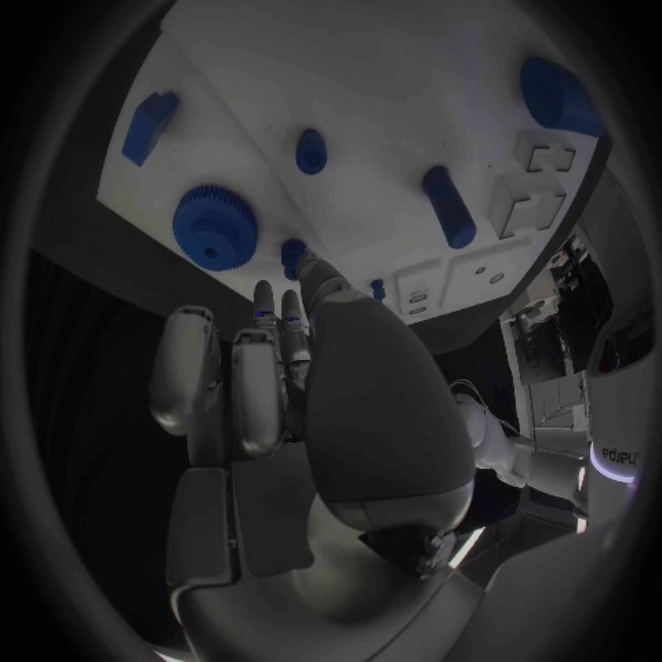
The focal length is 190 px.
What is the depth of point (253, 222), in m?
0.111
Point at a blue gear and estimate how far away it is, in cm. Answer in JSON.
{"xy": [210, 226], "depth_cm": 9.3}
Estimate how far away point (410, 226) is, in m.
0.116
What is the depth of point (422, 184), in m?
0.087
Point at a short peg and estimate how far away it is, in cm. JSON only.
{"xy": [311, 148], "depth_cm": 6.0}
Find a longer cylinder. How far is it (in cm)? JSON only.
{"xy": [447, 204], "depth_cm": 7.3}
